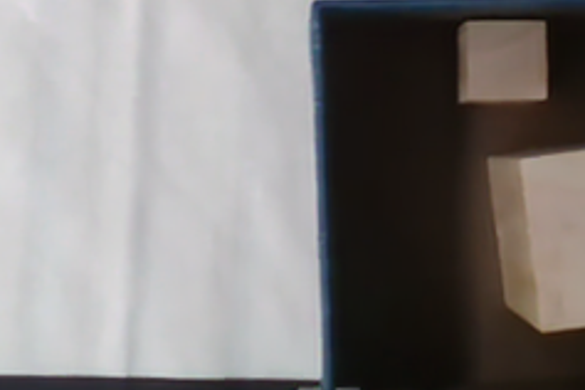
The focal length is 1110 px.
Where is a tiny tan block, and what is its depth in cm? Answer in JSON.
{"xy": [499, 45], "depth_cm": 41.0}
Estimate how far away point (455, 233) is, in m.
0.434
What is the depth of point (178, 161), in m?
0.433
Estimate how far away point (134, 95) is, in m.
0.433
